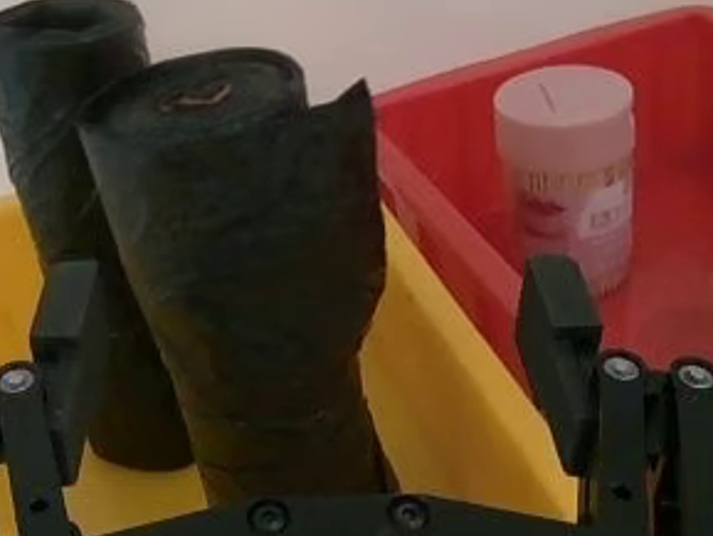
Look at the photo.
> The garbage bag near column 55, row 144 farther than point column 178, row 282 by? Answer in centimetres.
approx. 6.7 centimetres
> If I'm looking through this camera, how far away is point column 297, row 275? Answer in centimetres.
approx. 21.4 centimetres
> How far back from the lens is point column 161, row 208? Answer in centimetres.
approx. 20.2 centimetres
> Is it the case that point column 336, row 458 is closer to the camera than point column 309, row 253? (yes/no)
no
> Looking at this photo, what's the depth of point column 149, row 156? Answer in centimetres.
approx. 19.5 centimetres
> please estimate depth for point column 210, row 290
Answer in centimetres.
approx. 21.4 centimetres
